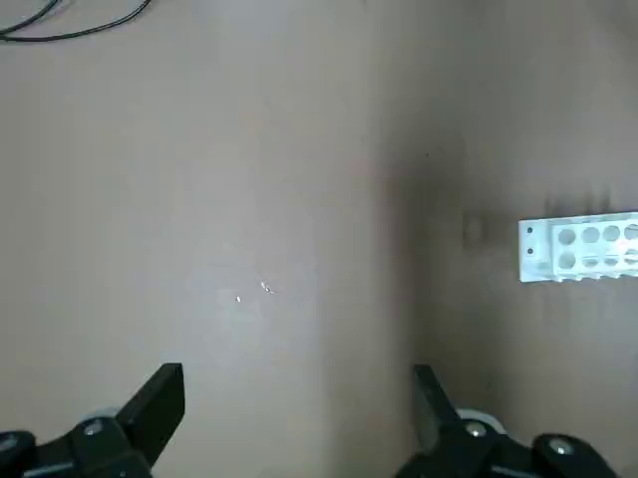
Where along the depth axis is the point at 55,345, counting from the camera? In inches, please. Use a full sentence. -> Looking through the camera, the point at 55,345 is about 25.4 in away.
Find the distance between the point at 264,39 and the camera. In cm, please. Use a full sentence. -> The depth of the point at 264,39 is 58.6 cm.
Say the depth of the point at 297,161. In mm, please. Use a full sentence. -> The range from the camera to the point at 297,161 is 607 mm.
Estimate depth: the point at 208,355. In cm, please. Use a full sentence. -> Measured from the camera, the point at 208,355 is 64.6 cm away.
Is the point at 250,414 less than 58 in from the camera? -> yes
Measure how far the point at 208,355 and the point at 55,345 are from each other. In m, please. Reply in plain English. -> Straight-line distance, the point at 208,355 to the point at 55,345: 0.260 m.
